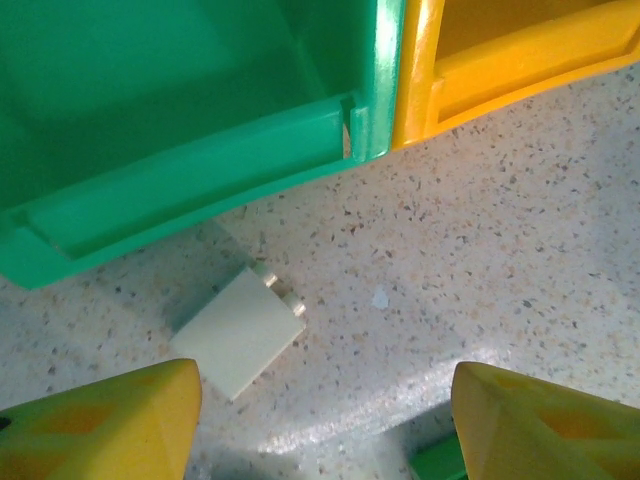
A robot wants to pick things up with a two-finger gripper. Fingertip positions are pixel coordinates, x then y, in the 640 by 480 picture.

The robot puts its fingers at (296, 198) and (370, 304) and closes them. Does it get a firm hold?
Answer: No

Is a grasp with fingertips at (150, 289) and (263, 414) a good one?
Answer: Yes

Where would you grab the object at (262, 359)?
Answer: [[191, 272], [291, 369]]

